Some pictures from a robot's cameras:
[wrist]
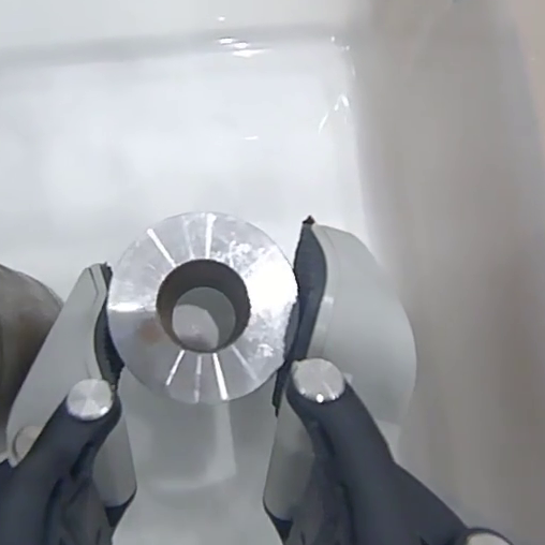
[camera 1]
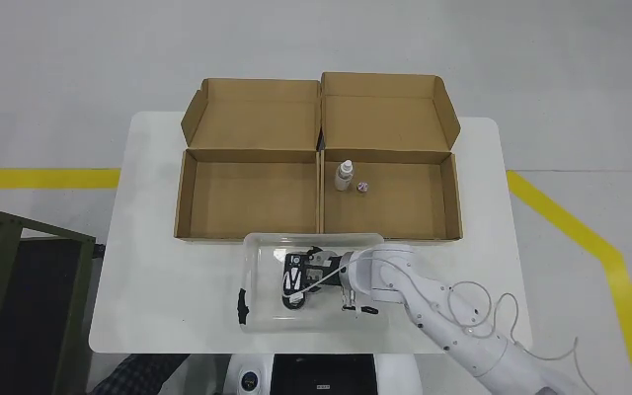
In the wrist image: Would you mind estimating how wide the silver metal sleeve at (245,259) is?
Side to side, the width of the silver metal sleeve at (245,259) is about 1.4 inches.
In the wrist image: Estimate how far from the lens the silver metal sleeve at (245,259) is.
Along the camera's viewing axis, the silver metal sleeve at (245,259) is 4.1 inches out.
